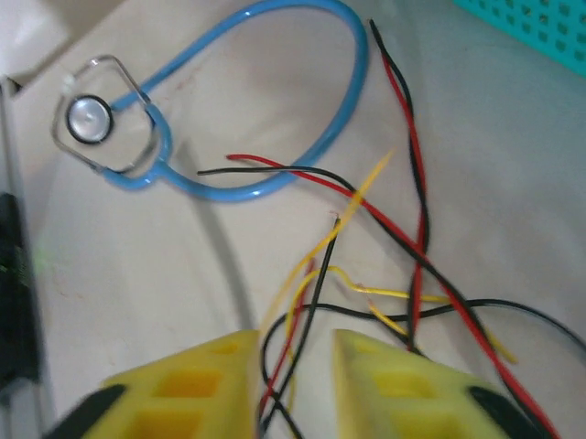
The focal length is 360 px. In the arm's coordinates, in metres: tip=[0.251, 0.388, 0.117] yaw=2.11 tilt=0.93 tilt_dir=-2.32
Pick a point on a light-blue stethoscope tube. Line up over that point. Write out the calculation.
Light-blue stethoscope tube: at (273, 183)
Going straight down, the gripper lands at: (366, 362)
Error right in the picture ≈ -0.052 m
Error up in the picture ≈ 0.110 m
Picture right, in the arm's axes = (cos(yaw), sin(yaw)) = (cos(2.11), sin(2.11)) = (-0.513, 0.858)
Picture up, in the arm's axes = (-sin(yaw), cos(yaw)) = (-0.858, -0.513)
Move = error right × picture right + error up × picture up = -0.052 × (-0.513, 0.858) + 0.110 × (-0.858, -0.513) = (-0.068, -0.101) m
Goal = tip + move = (0.251, 0.388) + (-0.068, -0.101) = (0.183, 0.287) m
Length of the move = √((-0.068)² + (-0.101)²) = 0.122 m
Lined up already (within 0.02 m)? 0.122 ≥ 0.02, so no
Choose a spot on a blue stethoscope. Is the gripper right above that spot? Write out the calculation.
Blue stethoscope: at (88, 114)
Going straight down, the gripper lands at: (366, 362)
Error right in the picture ≈ -0.236 m
Error up in the picture ≈ 0.213 m
Picture right, in the arm's axes = (cos(yaw), sin(yaw)) = (cos(2.11), sin(2.11)) = (-0.513, 0.858)
Picture up, in the arm's axes = (-sin(yaw), cos(yaw)) = (-0.858, -0.513)
Move = error right × picture right + error up × picture up = -0.236 × (-0.513, 0.858) + 0.213 × (-0.858, -0.513) = (-0.062, -0.312) m
Goal = tip + move = (0.251, 0.388) + (-0.062, -0.312) = (0.189, 0.076) m
Length of the move = √((-0.062)² + (-0.312)²) = 0.318 m
Lined up (within 0.02 m)? 0.318 ≥ 0.02, so no
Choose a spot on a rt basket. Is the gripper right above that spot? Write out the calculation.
Rt basket: at (550, 25)
Going straight down, the gripper lands at: (366, 362)
Error right in the picture ≈ 0.108 m
Error up in the picture ≈ 0.150 m
Picture right, in the arm's axes = (cos(yaw), sin(yaw)) = (cos(2.11), sin(2.11)) = (-0.513, 0.858)
Picture up, in the arm's axes = (-sin(yaw), cos(yaw)) = (-0.858, -0.513)
Move = error right × picture right + error up × picture up = 0.108 × (-0.513, 0.858) + 0.150 × (-0.858, -0.513) = (-0.184, 0.016) m
Goal = tip + move = (0.251, 0.388) + (-0.184, 0.016) = (0.067, 0.404) m
Length of the move = √((-0.184)² + 0.016²) = 0.185 m
Lined up (within 0.02 m)? 0.185 ≥ 0.02, so no
